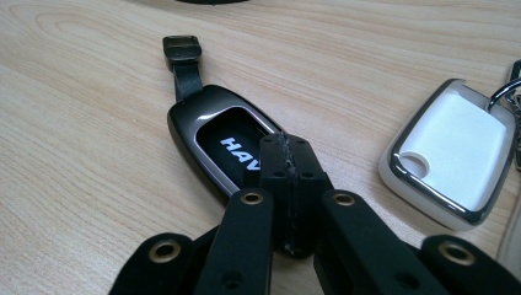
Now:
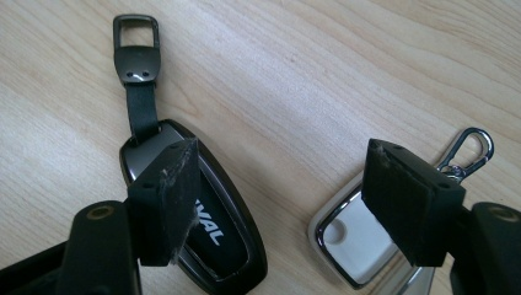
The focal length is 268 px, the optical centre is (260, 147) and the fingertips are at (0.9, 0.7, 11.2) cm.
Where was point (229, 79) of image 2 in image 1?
[261, 66]
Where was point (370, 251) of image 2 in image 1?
[473, 177]
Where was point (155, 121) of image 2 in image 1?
[199, 87]
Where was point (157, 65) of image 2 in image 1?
[199, 53]
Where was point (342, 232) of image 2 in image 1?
[423, 166]
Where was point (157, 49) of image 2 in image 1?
[198, 44]
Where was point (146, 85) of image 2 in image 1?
[191, 63]
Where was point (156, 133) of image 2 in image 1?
[201, 94]
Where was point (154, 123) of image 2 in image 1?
[198, 89]
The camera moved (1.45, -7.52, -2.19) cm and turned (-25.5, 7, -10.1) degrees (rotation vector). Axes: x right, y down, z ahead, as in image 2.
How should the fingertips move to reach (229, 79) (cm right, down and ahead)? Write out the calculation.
Same point in image 1: (261, 66)
Lens distortion: small
Corrected for the turn = (261, 66) rotated by (25.5, -7, 10.1) degrees = (254, -98)
Shift in y = -98 - 79 = -177 px
Pixels from centre = -98 - 147 = -245 px
Depth = (focal length * move down - pixels from centre * move ahead) / shift = (268 * (-7.52) - (-245) * (-2.19)) / (-177) = (-2015.36 - 536.55) / (-177) = -2551.91 / (-177) = 14.4 cm
Right of the camera = (x - centre x) * depth / focal length = (229 - 260) * 14.4 / 268 = -1.7 cm
Down from the camera = (y - centre y) * depth / focal length = (79 - 147) * 14.4 / 268 = -3.7 cm
Offset = (right, down, depth) - fingertips = (-1.7, -3.7, 14.4) - (0.9, 0.7, 11.2) = (-2.6, -4.4, 3.2) cm
Between the fingers? no
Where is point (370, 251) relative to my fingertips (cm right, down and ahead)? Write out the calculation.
Same point in image 1: (473, 177)
Lens distortion: small
Corrected for the turn = (473, 177) rotated by (25.5, -7, 10.1) degrees = (430, 90)
Shift in y = 90 - 251 = -161 px
Pixels from centre = 90 - 147 = -57 px
Depth = (focal length * move down - pixels from centre * move ahead) / shift = (268 * (-7.52) - (-57) * (-2.19)) / (-161) = (-2015.36 - 124.83) / (-161) = -2140.19 / (-161) = 13.3 cm
Right of the camera = (x - centre x) * depth / focal length = (370 - 260) * 13.3 / 268 = 5.5 cm
Down from the camera = (y - centre y) * depth / focal length = (251 - 147) * 13.3 / 268 = 5.2 cm
Offset = (right, down, depth) - fingertips = (5.5, 5.2, 13.3) - (0.9, 0.7, 11.2) = (4.6, 4.5, 2.1) cm
Between the fingers? no
